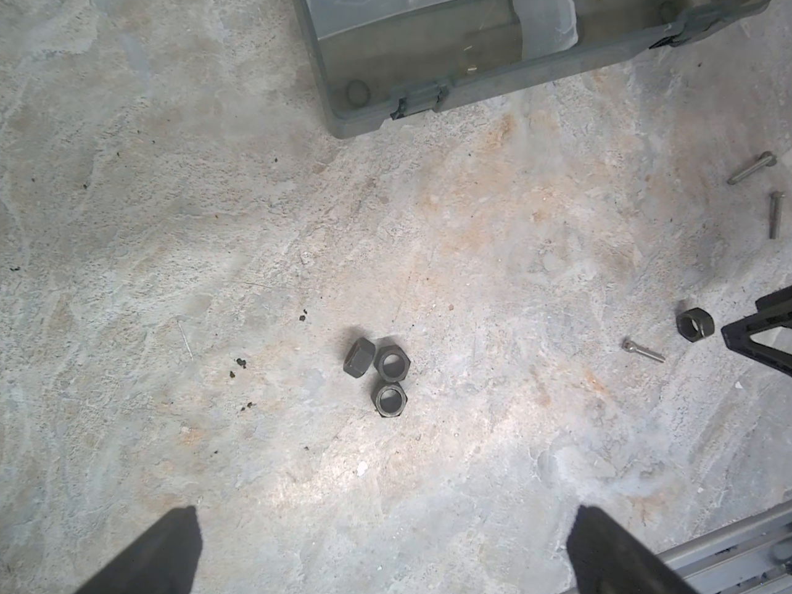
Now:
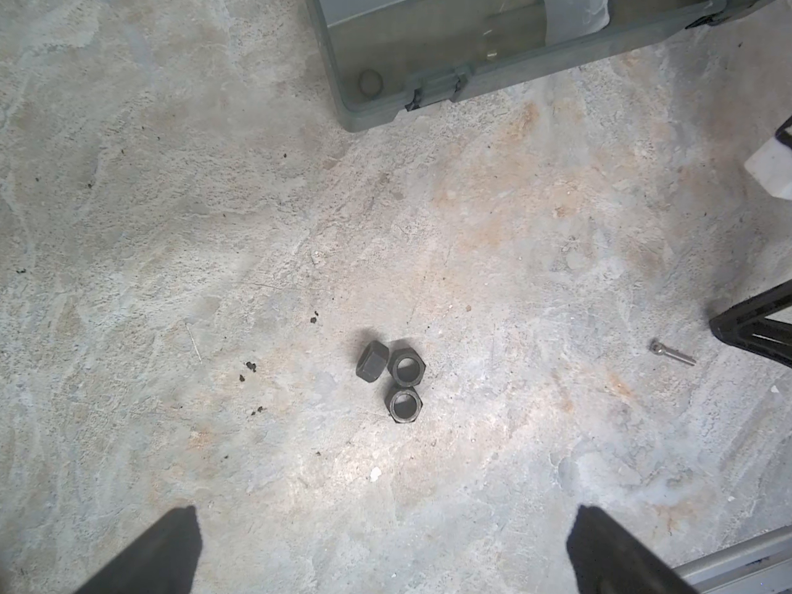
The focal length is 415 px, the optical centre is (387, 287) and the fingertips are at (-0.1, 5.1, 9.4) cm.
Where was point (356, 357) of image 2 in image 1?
[343, 353]
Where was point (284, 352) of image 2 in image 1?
[273, 349]
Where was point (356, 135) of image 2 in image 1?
[344, 141]
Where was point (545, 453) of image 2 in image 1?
[525, 446]
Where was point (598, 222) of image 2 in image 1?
[572, 227]
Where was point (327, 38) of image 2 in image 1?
[317, 50]
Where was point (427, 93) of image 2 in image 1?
[411, 103]
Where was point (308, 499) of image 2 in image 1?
[296, 493]
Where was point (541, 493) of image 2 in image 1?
[522, 485]
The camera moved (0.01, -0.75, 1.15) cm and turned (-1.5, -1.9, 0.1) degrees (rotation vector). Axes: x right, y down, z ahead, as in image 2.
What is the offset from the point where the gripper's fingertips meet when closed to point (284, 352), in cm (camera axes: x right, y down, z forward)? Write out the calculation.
In image 1: (273, 349)
Lens distortion: small
With the camera's turn undone = (273, 349) rotated by (1.5, 1.9, -0.1) degrees = (288, 338)
Shift in y = 338 − 352 = -14 px
Pixels from centre = 338 − 287 = 51 px
Depth = (focal length × move down − pixels from centre × move ahead) / shift = (415 × (-0.75) − 51 × 1.15) / (-14) = (-311.25 − 58.65) / (-14) = -369.9 / (-14) = 26.4 cm
Right of the camera ≈ -6.5 cm
Down from the camera ≈ 3.8 cm
Offset = (right, down, depth) − fingertips = (-6.5, 3.8, 26.4) − (-0.1, 5.1, 9.4) = (-6.4, -1.3, 17.0) cm
Would closing now pinch that exact spot? no
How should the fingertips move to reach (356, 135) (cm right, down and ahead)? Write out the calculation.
In image 1: (344, 141)
Lens distortion: small
With the camera's turn undone = (344, 141) rotated by (1.5, 1.9, -0.1) degrees = (357, 129)
Shift in y = 129 − 135 = -6 px, too small to triangulate
Depth ≈ 25.4 cm
Right of the camera ≈ -1.9 cm
Down from the camera ≈ -8.7 cm
Offset = (right, down, depth) − fingertips = (-1.9, -8.7, 25.4) − (-0.1, 5.1, 9.4) = (-1.8, -13.8, 16.0) cm
Would closing now pinch that exact spot? no
